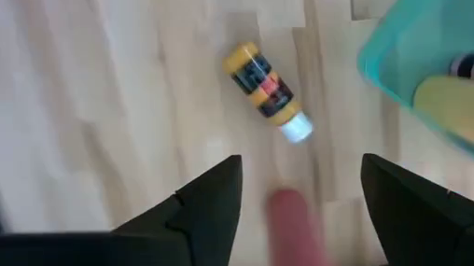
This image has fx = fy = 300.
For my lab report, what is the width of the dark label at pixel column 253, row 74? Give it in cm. 2.0
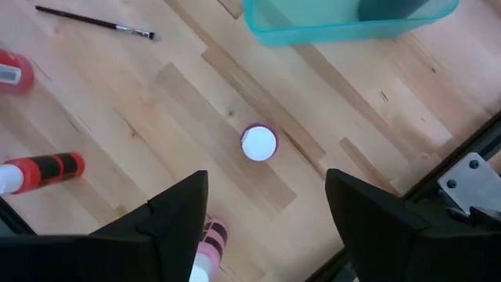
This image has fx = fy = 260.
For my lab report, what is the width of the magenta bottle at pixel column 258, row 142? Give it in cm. 2.9
